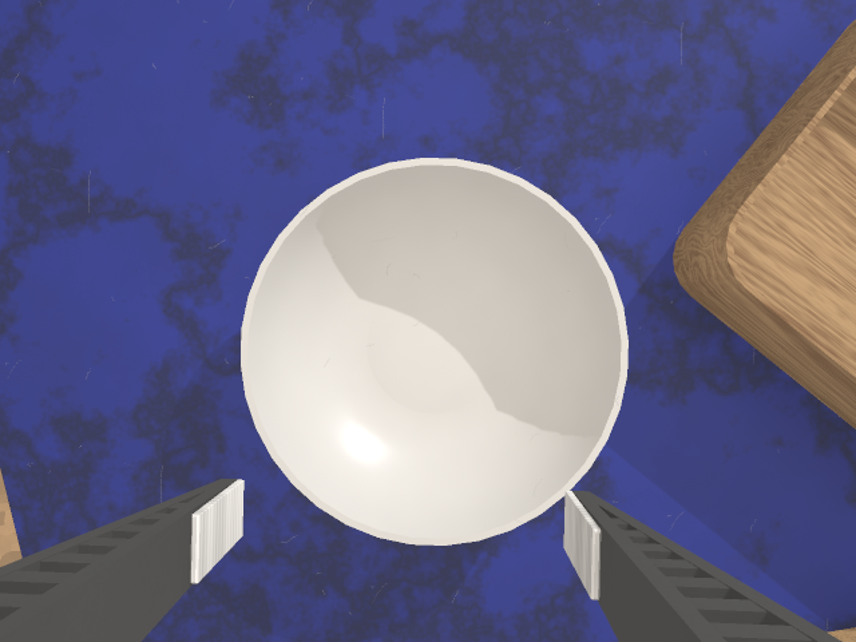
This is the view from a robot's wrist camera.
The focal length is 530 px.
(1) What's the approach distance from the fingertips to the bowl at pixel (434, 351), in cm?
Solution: 11.5 centimeters
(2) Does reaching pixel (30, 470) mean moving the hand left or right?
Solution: left
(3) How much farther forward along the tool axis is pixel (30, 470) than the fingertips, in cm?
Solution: 11.5 centimeters
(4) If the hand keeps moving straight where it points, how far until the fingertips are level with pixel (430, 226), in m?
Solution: 0.105 meters
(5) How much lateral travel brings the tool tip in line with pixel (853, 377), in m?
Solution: right by 0.178 meters
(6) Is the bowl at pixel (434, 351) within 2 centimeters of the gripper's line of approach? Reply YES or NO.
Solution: NO
